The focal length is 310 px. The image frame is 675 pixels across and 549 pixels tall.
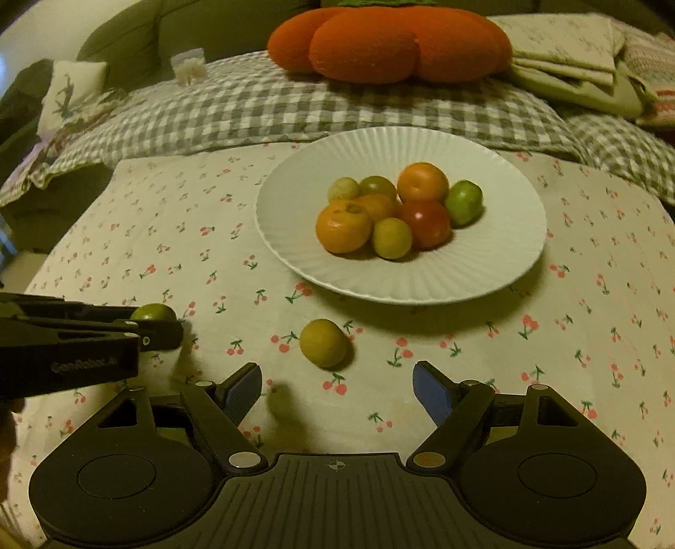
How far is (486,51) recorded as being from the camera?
263 millimetres

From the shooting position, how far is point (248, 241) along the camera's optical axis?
24.3cm

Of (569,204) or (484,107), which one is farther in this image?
(484,107)

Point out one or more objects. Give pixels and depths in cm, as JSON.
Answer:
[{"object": "white ribbed plate", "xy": [498, 262], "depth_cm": 17.5}, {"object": "orange pumpkin-shaped cushion", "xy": [392, 40], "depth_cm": 26.4}, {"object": "grey checked quilt", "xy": [252, 110], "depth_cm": 35.2}]

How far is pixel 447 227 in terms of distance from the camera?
0.207 m

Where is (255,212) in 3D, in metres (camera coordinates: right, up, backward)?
(-0.058, 0.055, -0.207)

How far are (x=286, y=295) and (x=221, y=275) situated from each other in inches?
2.36

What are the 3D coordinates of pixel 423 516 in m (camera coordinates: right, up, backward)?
(0.014, -0.037, -0.041)

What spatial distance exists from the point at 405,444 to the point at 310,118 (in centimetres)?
35.1

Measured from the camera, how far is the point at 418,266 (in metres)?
0.197

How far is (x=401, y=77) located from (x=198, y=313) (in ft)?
1.086

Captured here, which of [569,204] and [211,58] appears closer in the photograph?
[569,204]

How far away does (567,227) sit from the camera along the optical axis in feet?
0.756

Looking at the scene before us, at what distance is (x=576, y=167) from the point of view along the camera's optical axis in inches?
10.29

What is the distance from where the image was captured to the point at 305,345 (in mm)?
170

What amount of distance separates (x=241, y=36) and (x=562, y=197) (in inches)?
35.85

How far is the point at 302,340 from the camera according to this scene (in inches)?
6.77

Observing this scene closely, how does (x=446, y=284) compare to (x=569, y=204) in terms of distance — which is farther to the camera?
(x=569, y=204)
